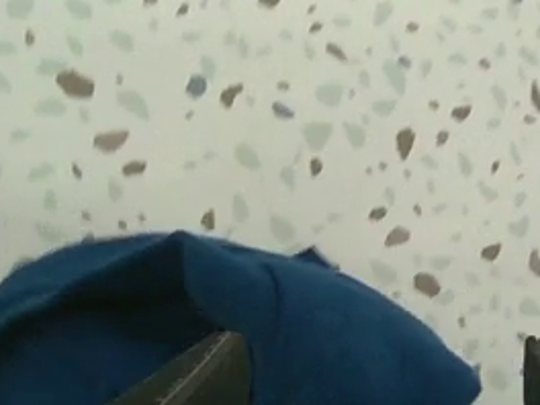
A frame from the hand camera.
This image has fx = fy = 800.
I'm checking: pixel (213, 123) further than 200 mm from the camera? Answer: Yes
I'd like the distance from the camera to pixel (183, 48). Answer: That's 520 mm.
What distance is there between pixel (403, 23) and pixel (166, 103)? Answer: 194 mm or so.
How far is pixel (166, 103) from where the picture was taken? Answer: The depth is 506 mm.
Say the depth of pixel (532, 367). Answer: 128 mm, roughly.
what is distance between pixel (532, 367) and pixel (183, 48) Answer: Roughly 422 mm.
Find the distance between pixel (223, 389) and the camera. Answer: It's about 131 mm away.
